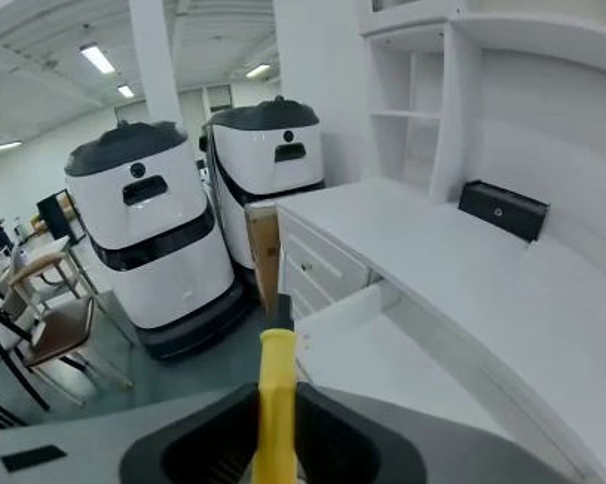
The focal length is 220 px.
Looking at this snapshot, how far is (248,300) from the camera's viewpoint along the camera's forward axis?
3.991 feet

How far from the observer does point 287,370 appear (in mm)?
97

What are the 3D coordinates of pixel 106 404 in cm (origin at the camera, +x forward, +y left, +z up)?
(66.4, 96.1, -76.1)

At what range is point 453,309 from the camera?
28.7 centimetres

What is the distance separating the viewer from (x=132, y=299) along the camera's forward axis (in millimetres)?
767

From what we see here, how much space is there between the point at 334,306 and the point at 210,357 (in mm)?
906

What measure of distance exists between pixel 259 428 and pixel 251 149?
1013 millimetres

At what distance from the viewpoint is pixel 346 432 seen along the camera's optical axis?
0.058 metres

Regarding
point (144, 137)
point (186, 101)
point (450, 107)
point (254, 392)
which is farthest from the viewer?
point (186, 101)

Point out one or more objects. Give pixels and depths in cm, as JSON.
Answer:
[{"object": "drawer", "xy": [428, 374], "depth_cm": 31.4}, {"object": "yellow handle", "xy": [274, 426], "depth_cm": 8.1}]

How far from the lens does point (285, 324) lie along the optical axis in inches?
4.39

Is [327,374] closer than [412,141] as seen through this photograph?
Yes

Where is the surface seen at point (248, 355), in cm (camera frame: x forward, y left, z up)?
(97.7, 26.2, -55.3)

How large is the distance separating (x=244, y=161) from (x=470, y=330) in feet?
3.238

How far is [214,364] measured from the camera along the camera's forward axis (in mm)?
920

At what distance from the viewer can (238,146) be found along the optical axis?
37.64 inches

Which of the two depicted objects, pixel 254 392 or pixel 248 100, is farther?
pixel 248 100

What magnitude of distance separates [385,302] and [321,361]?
0.180 m
